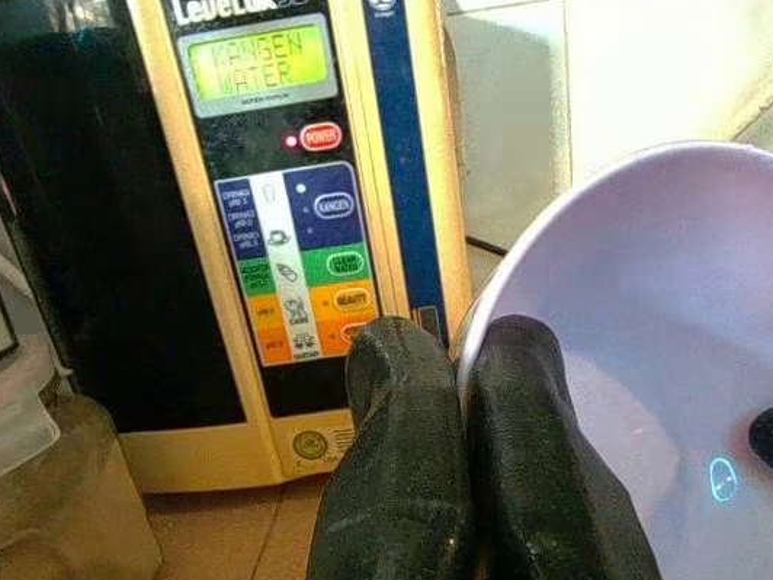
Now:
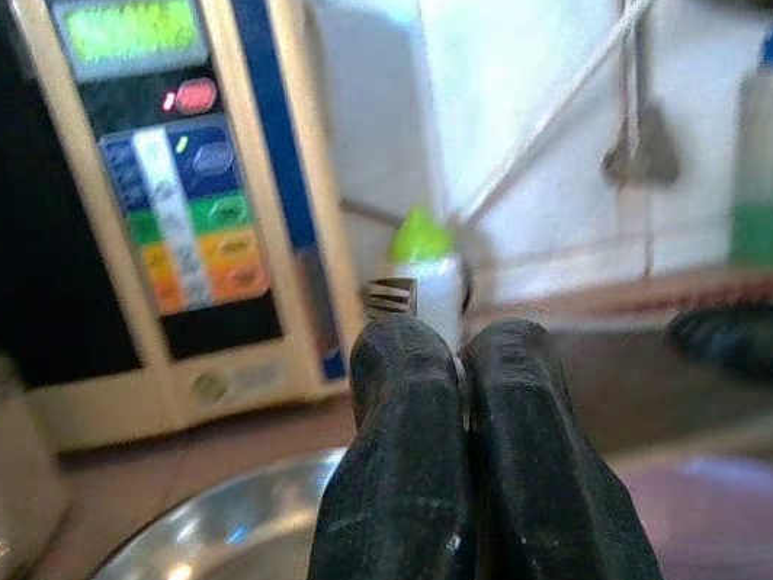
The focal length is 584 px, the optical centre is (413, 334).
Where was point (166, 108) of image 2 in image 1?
[287, 149]
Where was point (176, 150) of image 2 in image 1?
[294, 195]
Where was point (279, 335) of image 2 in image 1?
hidden
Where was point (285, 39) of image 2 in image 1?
[422, 74]
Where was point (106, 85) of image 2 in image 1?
[226, 123]
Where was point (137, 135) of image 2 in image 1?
[254, 180]
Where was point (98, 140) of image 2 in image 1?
[213, 183]
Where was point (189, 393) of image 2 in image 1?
[289, 449]
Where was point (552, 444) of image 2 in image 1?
on the gripper
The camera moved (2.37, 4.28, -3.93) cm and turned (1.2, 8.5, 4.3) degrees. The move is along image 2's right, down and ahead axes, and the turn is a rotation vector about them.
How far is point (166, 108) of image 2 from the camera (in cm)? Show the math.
Match in image 1: (287, 149)
Lens distortion: small
Corrected for the turn = (287, 149) rotated by (-1.2, -8.5, -4.3) degrees = (180, 168)
Disparity in y = 168 - 108 = 60 px
Pixels from centre = 168 - 334 = -166 px
Depth = (focal length * move down - pixels from centre * move ahead) / disparity = (584 * 4.28 - (-166) * (-3.93)) / 60 = (2499.52 - 652.38) / 60 = 1847.14 / 60 = 30.8 cm
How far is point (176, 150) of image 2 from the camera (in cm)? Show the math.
Match in image 1: (294, 195)
Lens distortion: small
Corrected for the turn = (294, 195) rotated by (-1.2, -8.5, -4.3) degrees = (191, 215)
Disparity in y = 215 - 150 = 65 px
Pixels from centre = 215 - 334 = -119 px
Depth = (focal length * move down - pixels from centre * move ahead) / disparity = (584 * 4.28 - (-119) * (-3.93)) / 65 = (2499.52 - 467.67) / 65 = 2031.85 / 65 = 31.3 cm
